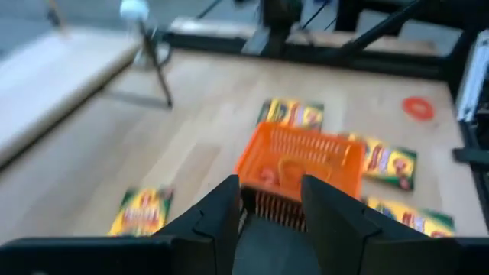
If the camera stays put, does the yellow-and-green crayon box @ (390,163) need to go right or left to end up horizontally centred?
Answer:
left
which way do i move the gripper sideways to get away from the orange tray @ (289,152)?
Answer:
left
Suppose the gripper extends 0.4 m forward. Do the fingertips end up beyond the point level with the orange tray @ (289,152)? True or false?
Answer:
true
